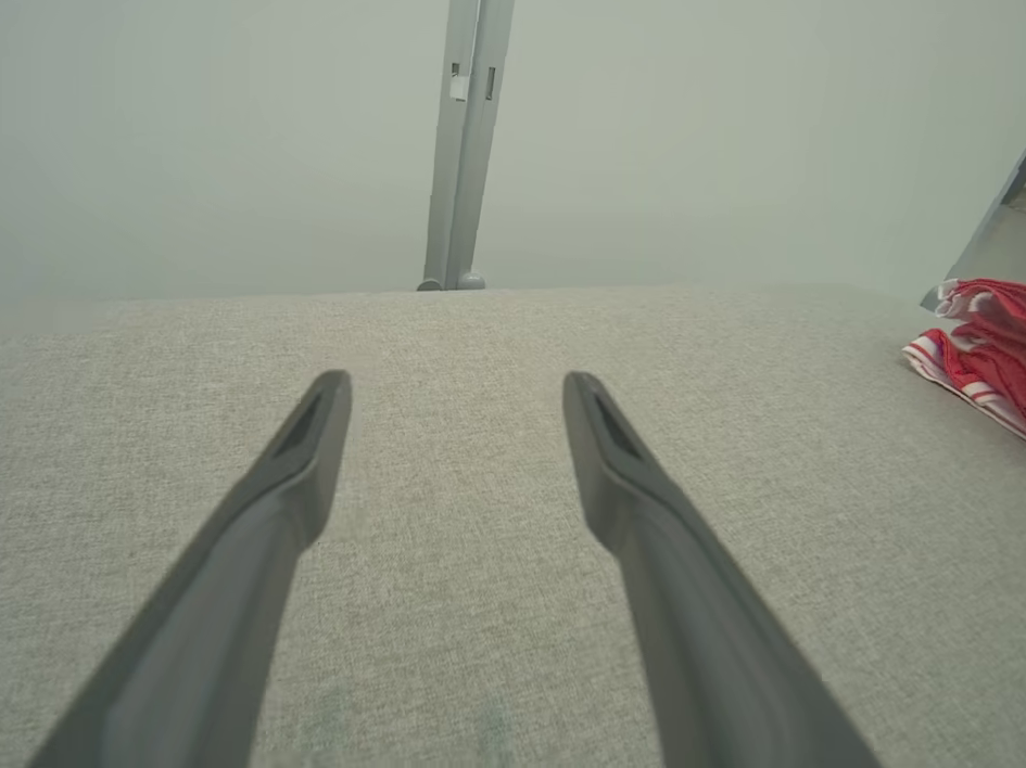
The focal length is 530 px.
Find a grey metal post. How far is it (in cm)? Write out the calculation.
Pixel: (463, 138)
Edge pixels: (436, 135), (492, 141)
Apparent size = sqrt((492 - 436)^2 + (141 - 135)^2) = 56 px
Real size: about 7.0 cm
Depth = focal length * real size / apparent size = 530 * 7.0 / 56 = 66.2 cm
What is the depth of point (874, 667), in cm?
18.2
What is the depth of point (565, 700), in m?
0.161
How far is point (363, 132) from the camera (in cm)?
58.1
